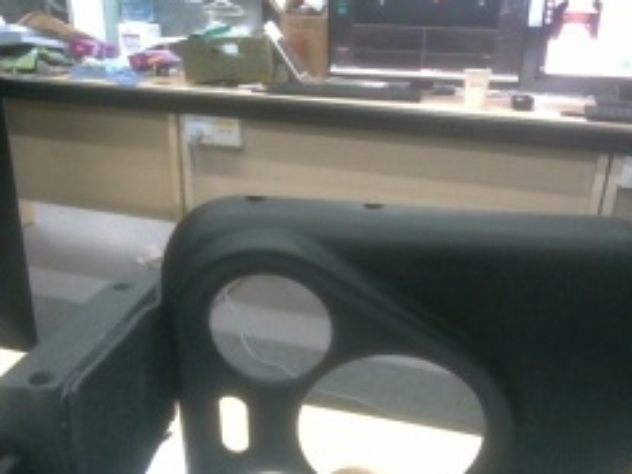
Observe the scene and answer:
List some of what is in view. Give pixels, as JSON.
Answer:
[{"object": "black phone case", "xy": [419, 390]}]

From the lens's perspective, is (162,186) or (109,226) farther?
(109,226)

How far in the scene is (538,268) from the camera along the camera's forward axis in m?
0.082

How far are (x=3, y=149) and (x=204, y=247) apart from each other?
1431 millimetres

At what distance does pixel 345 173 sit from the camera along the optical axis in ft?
5.369

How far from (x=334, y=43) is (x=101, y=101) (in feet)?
2.766

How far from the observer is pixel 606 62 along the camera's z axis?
5.319ft

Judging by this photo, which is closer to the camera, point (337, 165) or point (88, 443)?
point (88, 443)

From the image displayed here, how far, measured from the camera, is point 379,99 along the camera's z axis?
158.6cm

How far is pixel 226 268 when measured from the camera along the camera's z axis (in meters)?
0.084

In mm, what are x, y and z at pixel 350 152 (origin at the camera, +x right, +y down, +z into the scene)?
(98, -234, 1608)

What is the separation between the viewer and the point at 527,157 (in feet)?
4.798

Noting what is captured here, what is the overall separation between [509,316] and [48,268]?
247.8 cm

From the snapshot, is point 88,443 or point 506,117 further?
point 506,117

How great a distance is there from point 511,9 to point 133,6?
4.122 meters

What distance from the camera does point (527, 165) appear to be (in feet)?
4.827

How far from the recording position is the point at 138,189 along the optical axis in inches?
72.32

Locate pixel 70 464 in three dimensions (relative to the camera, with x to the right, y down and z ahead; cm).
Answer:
(-3.0, 2.8, 7.0)
